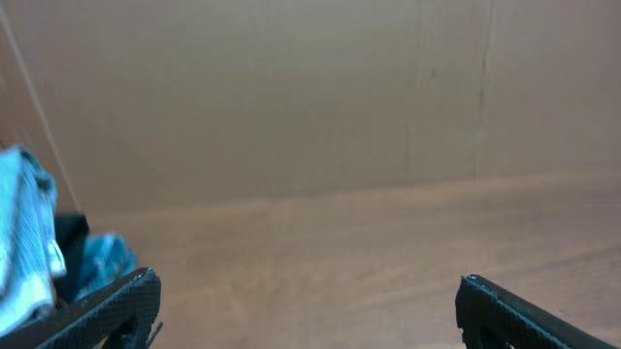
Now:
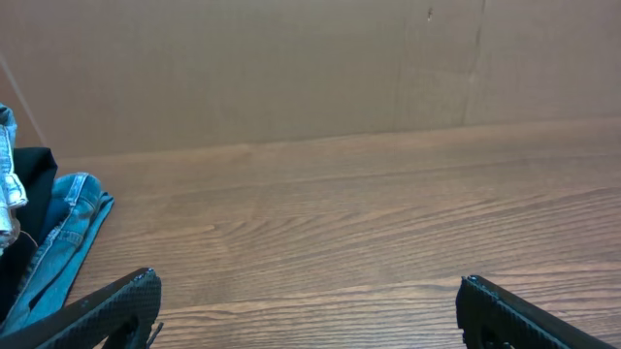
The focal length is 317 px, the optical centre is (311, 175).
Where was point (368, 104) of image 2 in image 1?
[379, 160]
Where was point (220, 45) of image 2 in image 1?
[241, 110]
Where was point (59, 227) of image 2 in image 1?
[87, 287]
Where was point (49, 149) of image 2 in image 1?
[84, 217]
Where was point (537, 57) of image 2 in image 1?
[540, 114]
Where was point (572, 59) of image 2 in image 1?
[576, 115]
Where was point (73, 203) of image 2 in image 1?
[100, 262]
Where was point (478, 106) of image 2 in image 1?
[487, 160]
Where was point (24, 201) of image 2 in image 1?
[64, 271]
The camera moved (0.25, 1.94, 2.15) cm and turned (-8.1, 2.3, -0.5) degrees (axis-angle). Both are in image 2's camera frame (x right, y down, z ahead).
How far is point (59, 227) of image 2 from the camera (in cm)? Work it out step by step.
Match in image 1: (87, 287)
Lens distortion: small
With the camera's turn undone = (87, 287) rotated by (8.1, -2.3, 0.5) degrees = (76, 239)
Parallax in x = 76 - 59 = 17 px
Pixels from centre = 76 - 311 = -235 px
Depth = (focal length · move right - pixels from centre · move ahead) / parallax = (317 · 0.25 - (-235) · 2.15) / 17 = (79.25 - (-505.25)) / 17 = 584.5 / 17 = 34.4 cm
